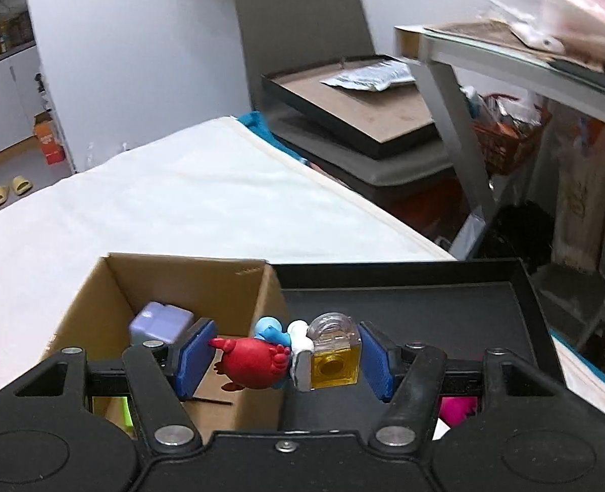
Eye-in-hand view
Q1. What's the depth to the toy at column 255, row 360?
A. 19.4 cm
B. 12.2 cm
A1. B

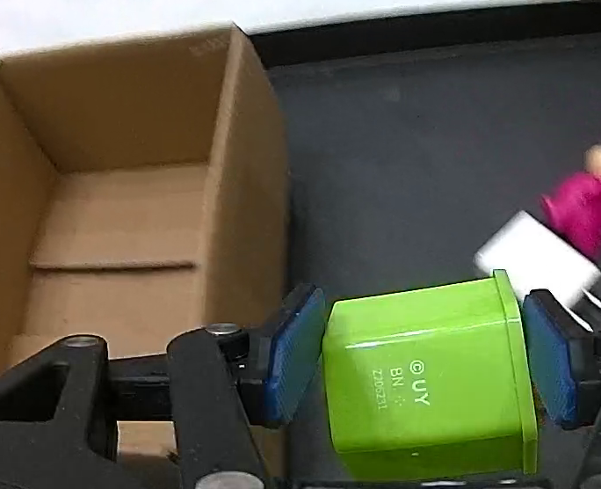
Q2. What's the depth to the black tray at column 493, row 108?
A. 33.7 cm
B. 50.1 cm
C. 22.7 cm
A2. A

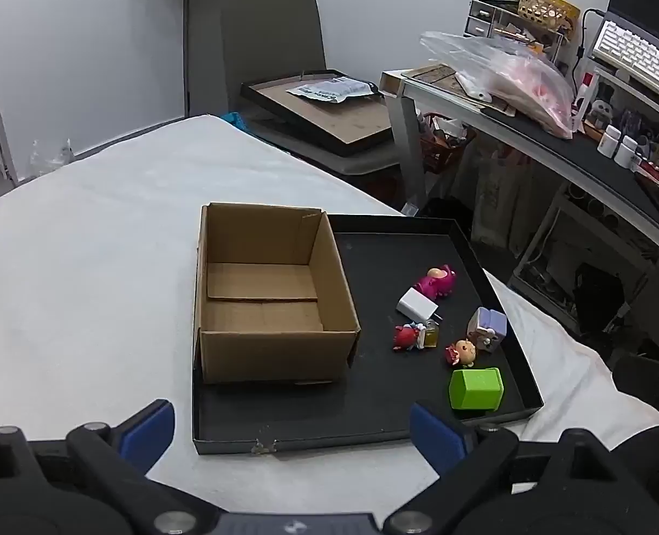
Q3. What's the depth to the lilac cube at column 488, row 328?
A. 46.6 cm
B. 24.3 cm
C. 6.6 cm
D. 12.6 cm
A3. A

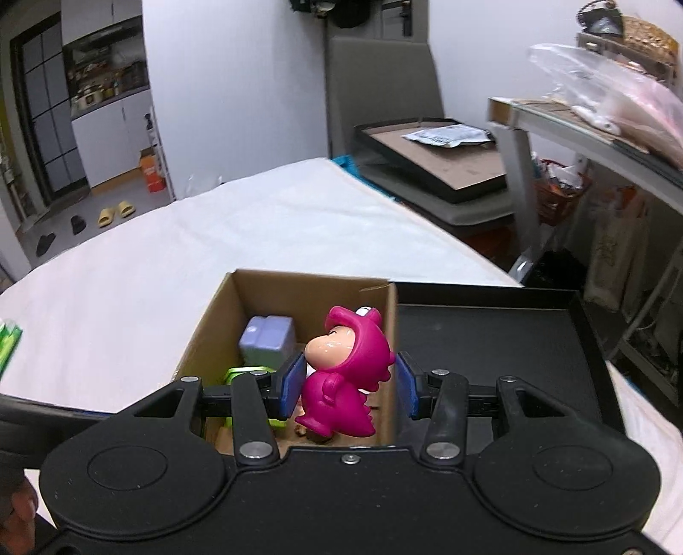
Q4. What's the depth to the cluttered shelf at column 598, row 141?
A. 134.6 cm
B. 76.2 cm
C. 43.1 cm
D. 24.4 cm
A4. D

